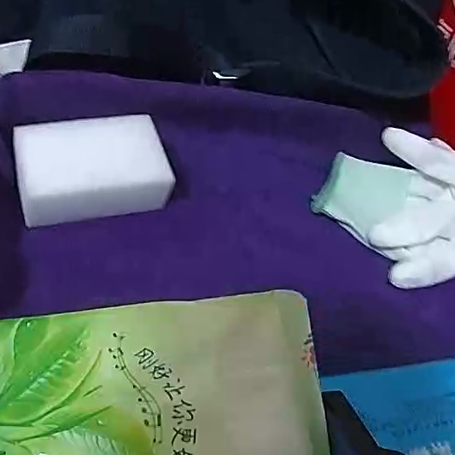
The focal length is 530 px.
Input: If someone said the green tissue pack is nearer the camera than the white sponge block near column 93, row 171, would they be wrong or right?
Output: right
Input: Rejecting the object shown higher in the frame, which of the green tissue pack or the white sponge block near column 93, row 171 would be chosen?
Output: the green tissue pack
Input: Is it correct to say that the white sponge block near column 93, row 171 sits nearer to the camera than the green tissue pack?
Output: no
Input: When a scanner sweeps this picture from top to bottom, does it reach the white sponge block near column 93, row 171 later than the green tissue pack?
Output: no
